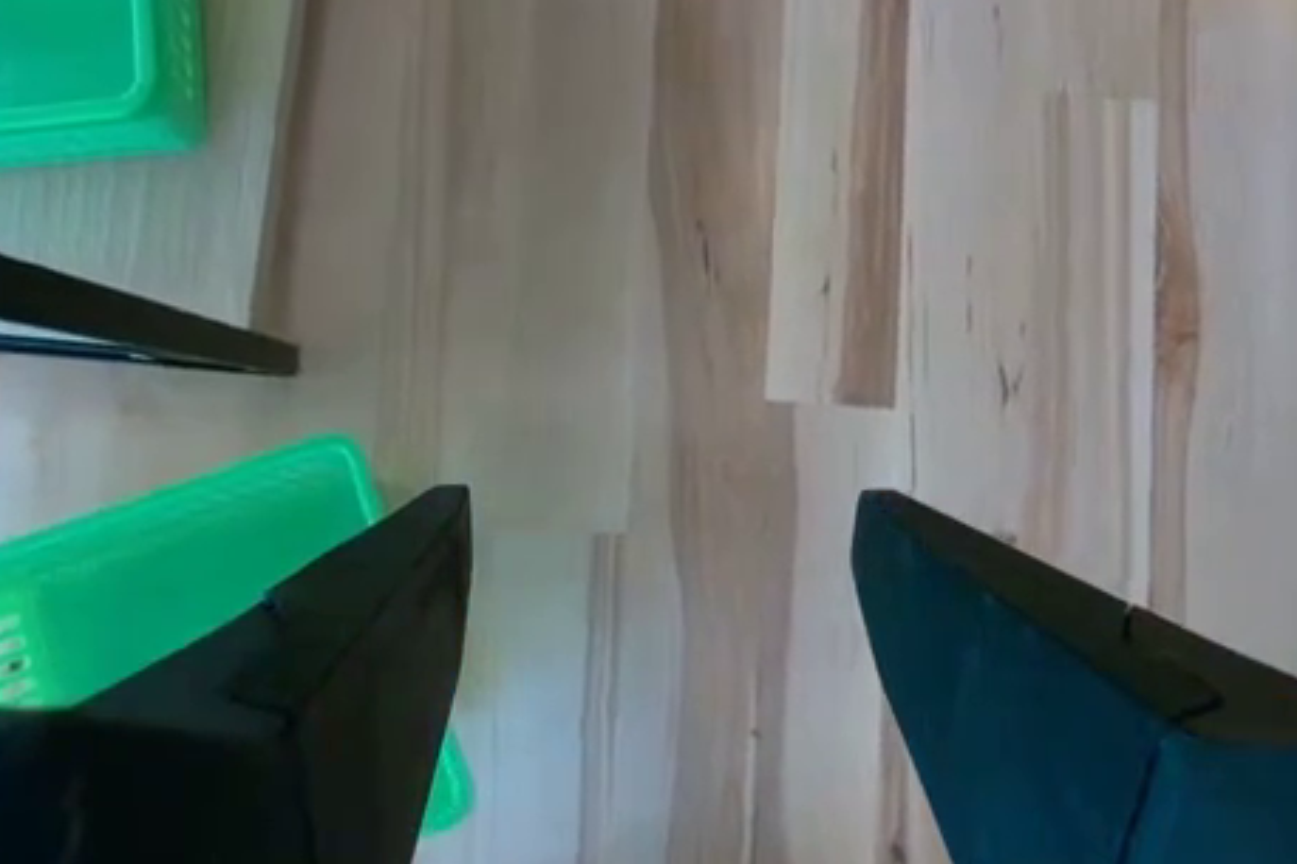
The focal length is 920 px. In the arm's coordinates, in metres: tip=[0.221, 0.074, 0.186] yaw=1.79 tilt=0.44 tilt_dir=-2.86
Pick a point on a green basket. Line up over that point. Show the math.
Green basket: pixel (111, 607)
Spot straight below the gripper: (647, 486)
Offset right in the picture ≈ -0.180 m
Offset up in the picture ≈ -0.041 m
Picture right, in the arm's axes = (cos(yaw), sin(yaw)) = (cos(1.79), sin(1.79)) = (-0.217, 0.976)
Picture up, in the arm's axes = (-sin(yaw), cos(yaw)) = (-0.976, -0.217)
Move = offset right × picture right + offset up × picture up = -0.180 × (-0.217, 0.976) + (-0.041) × (-0.976, -0.217) = (0.079, -0.167) m
New position = tip + move = (0.221, 0.074) + (0.079, -0.167) = (0.300, -0.093) m
Length of the move = √(0.079² + (-0.167)²) = 0.185 m
Already lined up (within 0.02 m)? 0.185 ≥ 0.02, so no
